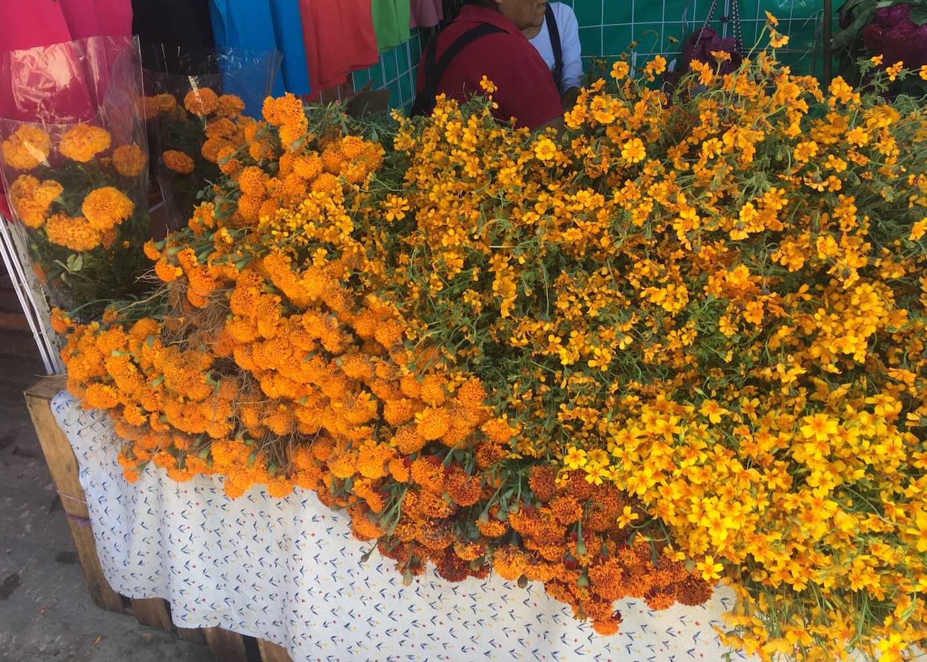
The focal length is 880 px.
[request] Work out which of the orange marigold flower seen at (72, 233) and the wooden plank seen at (56, 445) is closer to the camera.
[reply] The orange marigold flower
[request] How far apart, point to point, are the wooden plank seen at (56, 445) and the orange marigold flower seen at (72, 233)?
[reply] 0.41 m
[request] Work out how long the orange marigold flower seen at (72, 233) is.
[reply] 0.08 m
